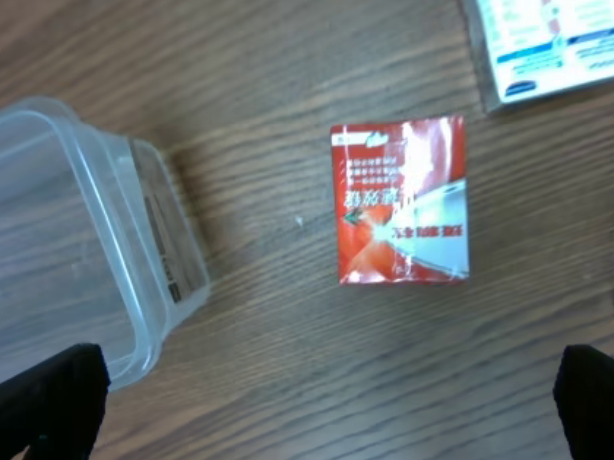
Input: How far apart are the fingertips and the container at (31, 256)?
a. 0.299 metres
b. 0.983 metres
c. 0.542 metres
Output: a.
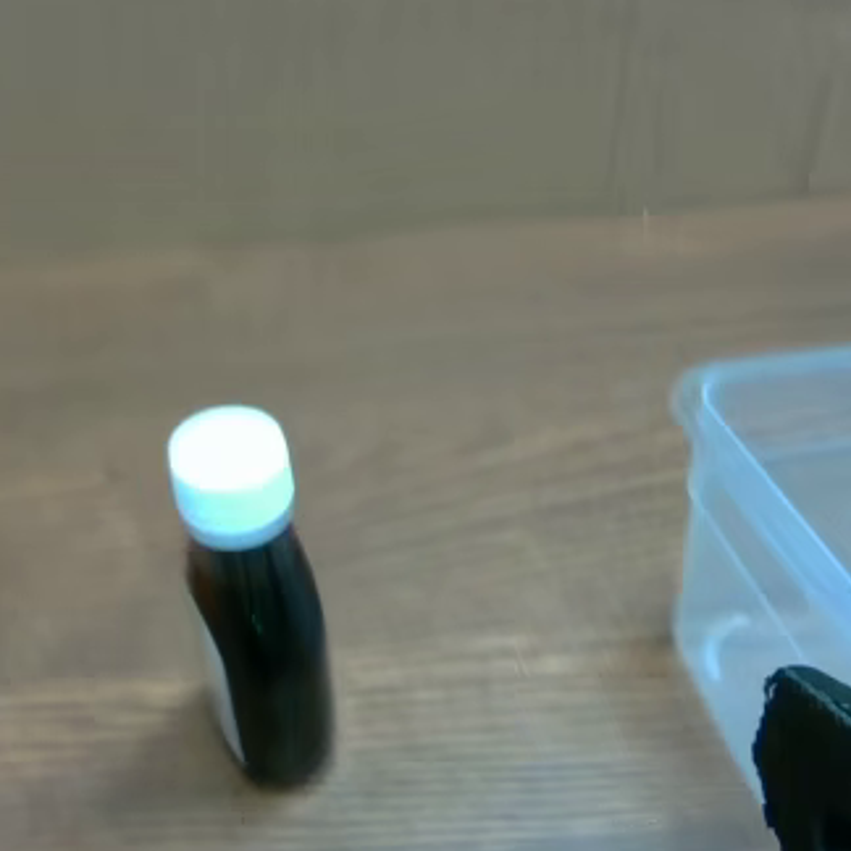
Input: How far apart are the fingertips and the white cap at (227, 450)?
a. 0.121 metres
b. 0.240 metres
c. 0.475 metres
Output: a.
